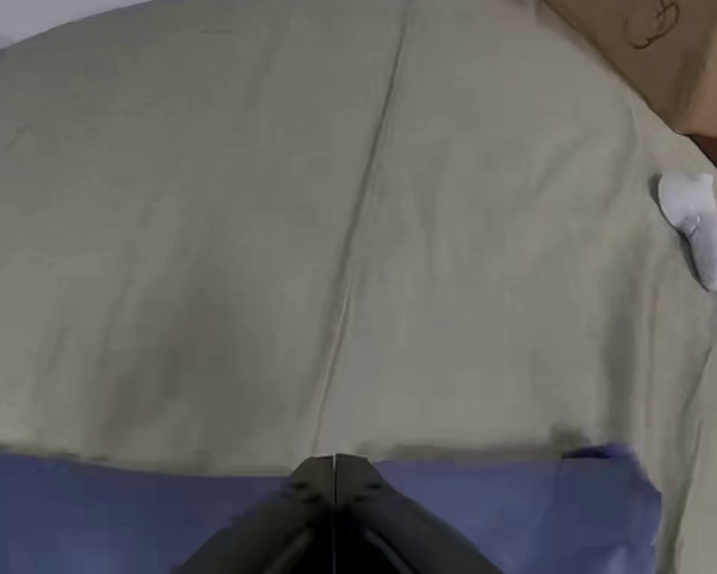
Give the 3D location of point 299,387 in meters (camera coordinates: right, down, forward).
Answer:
(-0.036, 0.062, 0.263)

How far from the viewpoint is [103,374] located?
0.262m

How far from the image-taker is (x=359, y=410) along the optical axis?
25.5 centimetres

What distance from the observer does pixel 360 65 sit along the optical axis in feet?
1.660

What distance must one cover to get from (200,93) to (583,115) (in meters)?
0.462

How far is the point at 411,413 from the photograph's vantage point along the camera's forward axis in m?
0.254

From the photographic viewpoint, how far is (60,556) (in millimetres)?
187

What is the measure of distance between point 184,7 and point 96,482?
2.783 ft

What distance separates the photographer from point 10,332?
0.277 metres

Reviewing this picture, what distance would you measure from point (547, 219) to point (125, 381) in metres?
0.350

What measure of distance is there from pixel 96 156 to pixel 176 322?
258 millimetres

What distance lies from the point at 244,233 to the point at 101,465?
0.201 m

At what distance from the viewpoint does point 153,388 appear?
0.258m

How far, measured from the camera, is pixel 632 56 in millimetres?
522

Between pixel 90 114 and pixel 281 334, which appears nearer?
pixel 281 334

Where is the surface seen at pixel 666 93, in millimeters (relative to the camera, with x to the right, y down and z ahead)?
(424, -259, 466)

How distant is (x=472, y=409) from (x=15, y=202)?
1.576 ft

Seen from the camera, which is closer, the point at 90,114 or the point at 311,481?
the point at 311,481

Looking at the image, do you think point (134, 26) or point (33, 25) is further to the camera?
point (33, 25)

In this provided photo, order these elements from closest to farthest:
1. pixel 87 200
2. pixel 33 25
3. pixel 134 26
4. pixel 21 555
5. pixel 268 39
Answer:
pixel 21 555
pixel 87 200
pixel 268 39
pixel 134 26
pixel 33 25

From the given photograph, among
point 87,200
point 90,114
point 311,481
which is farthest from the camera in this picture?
point 90,114

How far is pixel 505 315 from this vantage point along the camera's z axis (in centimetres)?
29.5

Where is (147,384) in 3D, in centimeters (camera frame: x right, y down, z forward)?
(-13.7, 6.4, 26.0)
